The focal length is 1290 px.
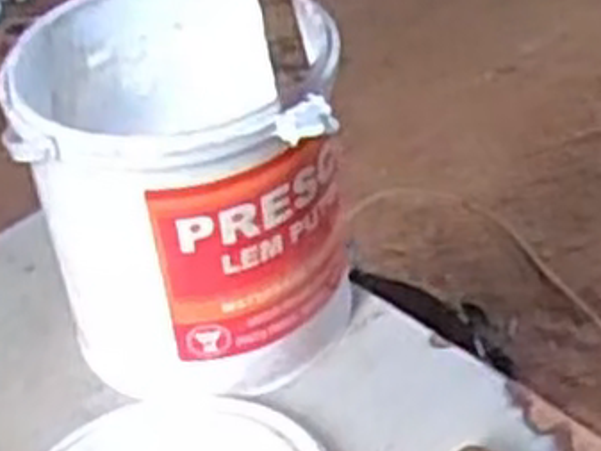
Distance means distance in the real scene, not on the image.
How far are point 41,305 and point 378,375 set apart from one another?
0.233 m

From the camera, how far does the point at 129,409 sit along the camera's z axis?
744mm

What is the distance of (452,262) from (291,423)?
115.0cm

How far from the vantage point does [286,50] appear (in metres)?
0.680

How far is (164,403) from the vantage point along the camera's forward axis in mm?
744

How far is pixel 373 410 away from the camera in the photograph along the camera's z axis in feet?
2.440

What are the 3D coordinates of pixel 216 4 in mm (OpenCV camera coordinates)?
(-50, -131, 773)

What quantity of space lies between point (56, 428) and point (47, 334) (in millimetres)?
94

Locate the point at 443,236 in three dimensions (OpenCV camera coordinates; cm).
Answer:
(21.7, 1.7, 196.4)

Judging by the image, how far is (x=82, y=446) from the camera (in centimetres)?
72.1

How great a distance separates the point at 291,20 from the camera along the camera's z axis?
2.307 feet

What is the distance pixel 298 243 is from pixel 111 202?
0.107m

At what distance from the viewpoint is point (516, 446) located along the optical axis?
712 millimetres

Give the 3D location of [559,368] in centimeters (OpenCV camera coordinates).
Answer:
(34.3, 19.0, 170.9)

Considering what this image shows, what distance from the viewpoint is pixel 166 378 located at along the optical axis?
2.459ft

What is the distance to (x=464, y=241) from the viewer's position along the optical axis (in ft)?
6.333
